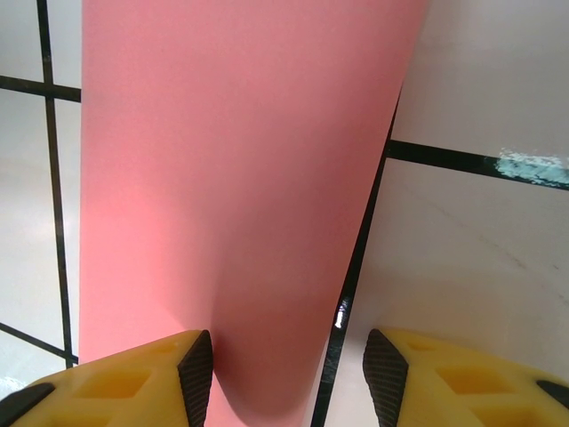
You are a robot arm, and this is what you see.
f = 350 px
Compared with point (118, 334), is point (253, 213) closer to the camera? yes
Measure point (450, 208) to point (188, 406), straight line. about 2.9 in
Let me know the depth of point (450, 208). about 3.0 in
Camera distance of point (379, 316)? about 3.5 in
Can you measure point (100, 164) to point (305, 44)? about 2.8 in
